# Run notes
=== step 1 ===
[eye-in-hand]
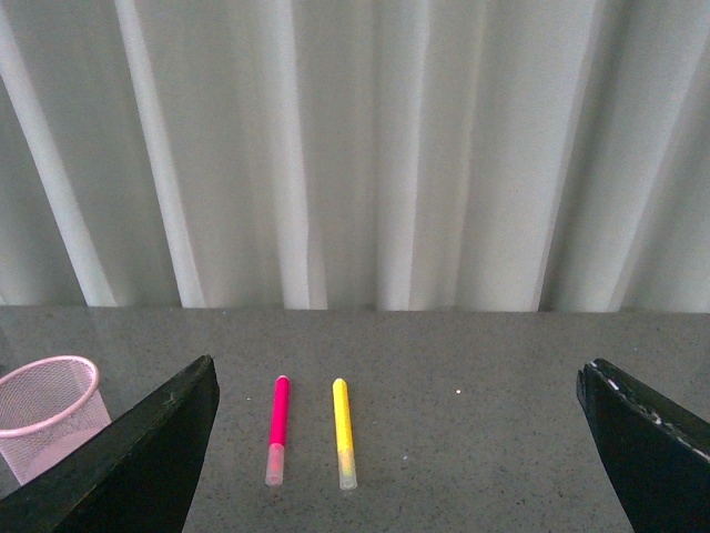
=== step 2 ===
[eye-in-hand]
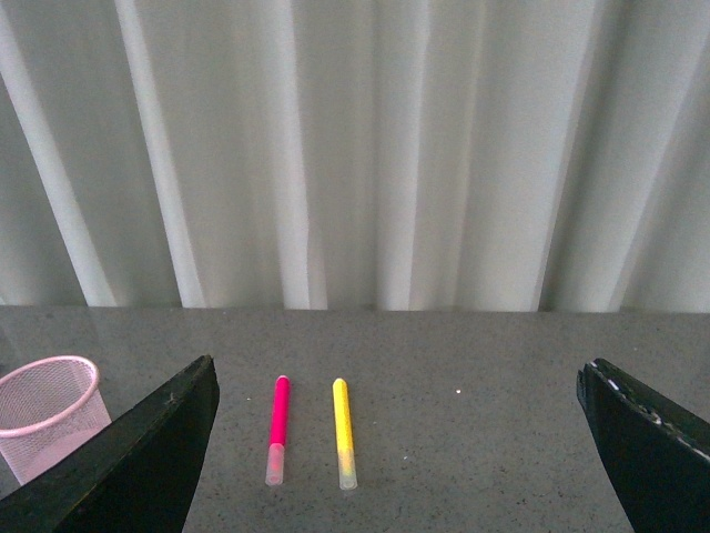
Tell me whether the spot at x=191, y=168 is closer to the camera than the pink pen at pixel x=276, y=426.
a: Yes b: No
b
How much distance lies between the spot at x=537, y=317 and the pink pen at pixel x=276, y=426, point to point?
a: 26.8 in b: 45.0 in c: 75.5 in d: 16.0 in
d
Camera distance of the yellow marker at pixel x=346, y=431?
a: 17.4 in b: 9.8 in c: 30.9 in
a
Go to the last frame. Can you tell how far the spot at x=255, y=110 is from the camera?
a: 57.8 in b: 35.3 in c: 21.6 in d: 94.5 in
c
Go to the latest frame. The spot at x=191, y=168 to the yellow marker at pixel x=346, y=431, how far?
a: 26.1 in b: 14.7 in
b
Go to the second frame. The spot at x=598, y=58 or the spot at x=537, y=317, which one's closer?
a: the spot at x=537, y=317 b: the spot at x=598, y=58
b
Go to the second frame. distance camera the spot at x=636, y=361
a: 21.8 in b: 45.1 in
a
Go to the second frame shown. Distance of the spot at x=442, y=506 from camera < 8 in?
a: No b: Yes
a
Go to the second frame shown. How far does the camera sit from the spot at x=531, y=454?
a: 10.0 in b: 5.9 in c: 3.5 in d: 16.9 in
d
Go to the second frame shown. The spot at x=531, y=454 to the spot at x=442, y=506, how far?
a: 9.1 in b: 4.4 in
b
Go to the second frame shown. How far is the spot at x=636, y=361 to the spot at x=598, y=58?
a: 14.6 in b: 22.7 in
a
